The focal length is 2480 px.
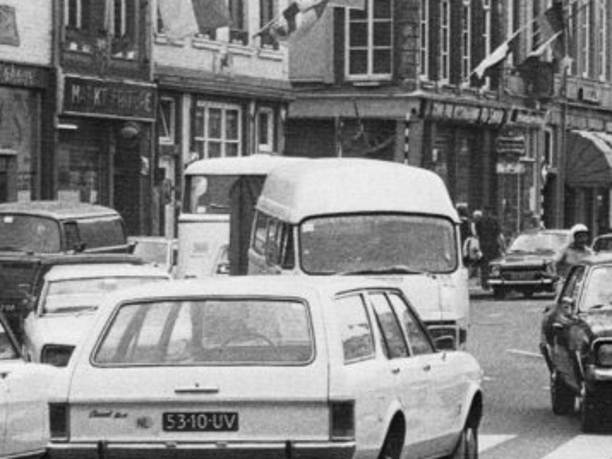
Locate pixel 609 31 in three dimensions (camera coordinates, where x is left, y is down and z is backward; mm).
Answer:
(-9565, -6245, -78775)

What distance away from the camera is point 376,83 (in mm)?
63103

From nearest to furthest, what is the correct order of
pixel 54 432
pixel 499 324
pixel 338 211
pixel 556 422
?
pixel 54 432, pixel 556 422, pixel 338 211, pixel 499 324

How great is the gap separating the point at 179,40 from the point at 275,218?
21285 mm

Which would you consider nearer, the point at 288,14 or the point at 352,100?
the point at 288,14

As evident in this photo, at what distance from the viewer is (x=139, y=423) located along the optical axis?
40.4ft

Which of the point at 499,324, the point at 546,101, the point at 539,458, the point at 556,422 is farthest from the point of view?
the point at 546,101

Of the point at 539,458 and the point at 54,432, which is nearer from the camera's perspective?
the point at 54,432

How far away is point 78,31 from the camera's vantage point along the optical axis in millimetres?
44731

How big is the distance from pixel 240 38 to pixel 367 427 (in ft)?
135

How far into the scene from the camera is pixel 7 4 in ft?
137

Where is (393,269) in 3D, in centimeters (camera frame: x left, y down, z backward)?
(-91, 42, -2587)

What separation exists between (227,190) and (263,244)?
10656 mm

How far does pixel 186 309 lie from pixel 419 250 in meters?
13.4

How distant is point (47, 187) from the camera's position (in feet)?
142

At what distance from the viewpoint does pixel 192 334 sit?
12.9 m

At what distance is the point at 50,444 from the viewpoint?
490 inches

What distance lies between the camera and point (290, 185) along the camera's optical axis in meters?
28.1

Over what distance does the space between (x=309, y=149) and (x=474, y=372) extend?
48.4 meters

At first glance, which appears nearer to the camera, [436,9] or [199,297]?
[199,297]

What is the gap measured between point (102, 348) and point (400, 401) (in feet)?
5.28

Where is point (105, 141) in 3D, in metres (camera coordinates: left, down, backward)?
(3.77, -1.66, -46.50)

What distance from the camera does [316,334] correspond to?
1249cm
